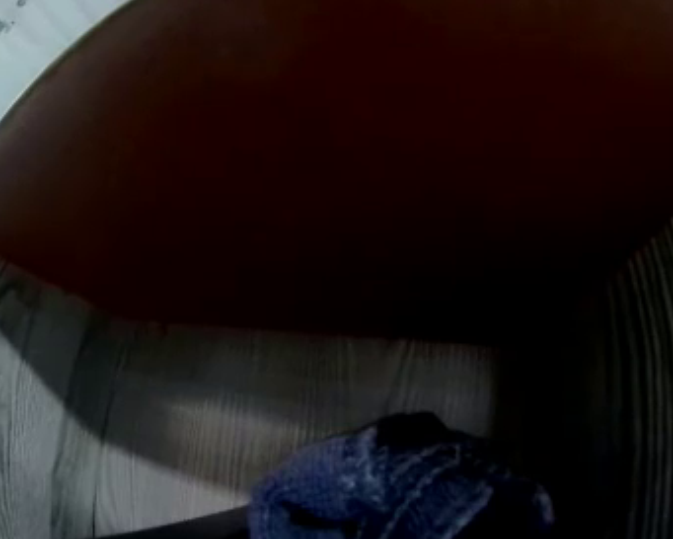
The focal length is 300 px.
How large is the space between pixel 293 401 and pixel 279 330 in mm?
38

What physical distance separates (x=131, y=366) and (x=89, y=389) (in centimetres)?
3.1

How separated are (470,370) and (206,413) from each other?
0.14 metres

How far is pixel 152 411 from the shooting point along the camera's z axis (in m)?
0.15

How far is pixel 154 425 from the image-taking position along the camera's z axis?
0.15m

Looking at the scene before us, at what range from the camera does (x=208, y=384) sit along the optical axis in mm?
150

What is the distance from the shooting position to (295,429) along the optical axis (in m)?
0.13

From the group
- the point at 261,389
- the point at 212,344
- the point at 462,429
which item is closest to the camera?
the point at 462,429

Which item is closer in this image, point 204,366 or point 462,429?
point 462,429

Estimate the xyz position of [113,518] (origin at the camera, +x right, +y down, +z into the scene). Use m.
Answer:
(-0.148, 0.144, 0.122)

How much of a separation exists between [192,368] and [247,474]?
69 mm

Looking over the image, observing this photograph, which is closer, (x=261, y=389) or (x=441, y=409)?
(x=441, y=409)

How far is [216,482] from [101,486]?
9.8 cm

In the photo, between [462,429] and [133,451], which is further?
[133,451]

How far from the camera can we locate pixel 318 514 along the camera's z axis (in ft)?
0.17

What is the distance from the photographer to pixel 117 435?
0.487ft

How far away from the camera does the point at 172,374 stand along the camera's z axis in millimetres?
159

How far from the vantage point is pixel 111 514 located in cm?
12.4

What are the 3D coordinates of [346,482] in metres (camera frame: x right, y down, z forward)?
(0.002, 0.045, 0.053)

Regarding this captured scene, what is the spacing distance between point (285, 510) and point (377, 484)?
0.074 ft

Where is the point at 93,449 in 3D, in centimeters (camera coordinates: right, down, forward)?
(-16.2, 10.4, 14.1)

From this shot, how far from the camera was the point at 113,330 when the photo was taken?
0.572 ft

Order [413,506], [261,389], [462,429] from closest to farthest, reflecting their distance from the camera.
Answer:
[413,506], [462,429], [261,389]
